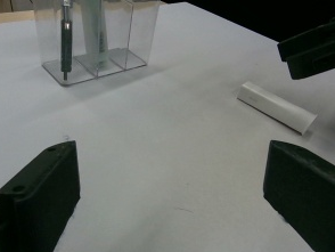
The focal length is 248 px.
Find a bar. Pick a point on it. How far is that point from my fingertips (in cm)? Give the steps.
Where the fingertips would meet: at (173, 153), depth: about 11.4 cm
Bar: at (276, 107), depth: about 28.7 cm
Forward = object depth - fingertip depth = 28.7 - 11.4 = 17.3 cm
Right of the fingertips: about 13.4 cm
Down from the fingertips: about -4.2 cm
Total distance = sqrt(forward^2 + right^2 + down^2) = sqrt(17.3^2 + 13.4^2 + (-4.2)^2) = 22.3 cm
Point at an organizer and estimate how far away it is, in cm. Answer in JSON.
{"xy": [139, 34], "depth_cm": 29.5}
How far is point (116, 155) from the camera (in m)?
0.212
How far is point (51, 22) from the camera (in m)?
0.234
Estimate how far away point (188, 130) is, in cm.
25.4
